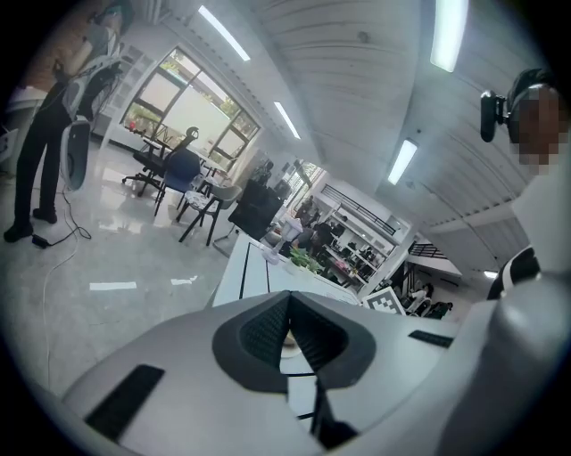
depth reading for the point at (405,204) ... 2.79 m
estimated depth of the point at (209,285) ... 1.10 m
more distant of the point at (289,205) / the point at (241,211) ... The point at (289,205)
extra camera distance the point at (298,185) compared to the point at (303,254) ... 4.16 m
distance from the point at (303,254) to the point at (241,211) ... 1.30 m
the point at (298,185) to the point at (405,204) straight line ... 3.37 m
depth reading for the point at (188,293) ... 0.89 m
